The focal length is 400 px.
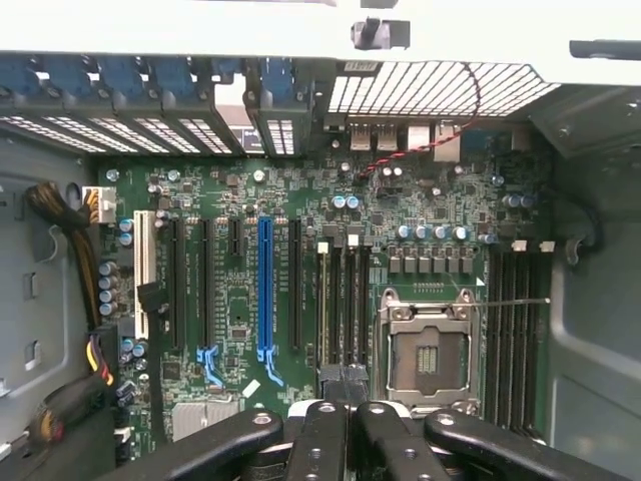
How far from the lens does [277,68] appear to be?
0.155m

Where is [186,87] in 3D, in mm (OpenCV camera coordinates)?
(-54, -64, 160)

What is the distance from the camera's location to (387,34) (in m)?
0.129

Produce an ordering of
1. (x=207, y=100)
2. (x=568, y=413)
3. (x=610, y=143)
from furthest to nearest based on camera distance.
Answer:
(x=568, y=413) → (x=610, y=143) → (x=207, y=100)

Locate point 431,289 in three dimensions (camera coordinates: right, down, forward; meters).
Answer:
(0.081, 0.032, 0.287)

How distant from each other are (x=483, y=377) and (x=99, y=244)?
11.56 inches

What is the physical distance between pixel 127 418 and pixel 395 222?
0.237 meters

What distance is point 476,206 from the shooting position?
28.6 centimetres

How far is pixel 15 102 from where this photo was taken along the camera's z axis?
164 mm

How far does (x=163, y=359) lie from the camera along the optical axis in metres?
0.280

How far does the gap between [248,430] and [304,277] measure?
19.0 centimetres

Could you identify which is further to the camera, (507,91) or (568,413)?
(568,413)

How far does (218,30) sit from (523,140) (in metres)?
0.217

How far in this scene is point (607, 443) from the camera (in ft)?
0.788

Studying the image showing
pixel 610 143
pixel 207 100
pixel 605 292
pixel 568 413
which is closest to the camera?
pixel 207 100

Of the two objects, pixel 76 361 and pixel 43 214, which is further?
pixel 76 361

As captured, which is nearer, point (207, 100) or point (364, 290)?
point (207, 100)

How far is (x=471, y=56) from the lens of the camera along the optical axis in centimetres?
13.0

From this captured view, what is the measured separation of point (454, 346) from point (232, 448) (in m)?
0.233

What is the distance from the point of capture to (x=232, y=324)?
28.1cm

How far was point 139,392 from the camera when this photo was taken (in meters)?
0.280

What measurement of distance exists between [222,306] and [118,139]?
127 mm

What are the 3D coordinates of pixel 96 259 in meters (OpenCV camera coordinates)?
(-0.153, 0.009, 0.268)
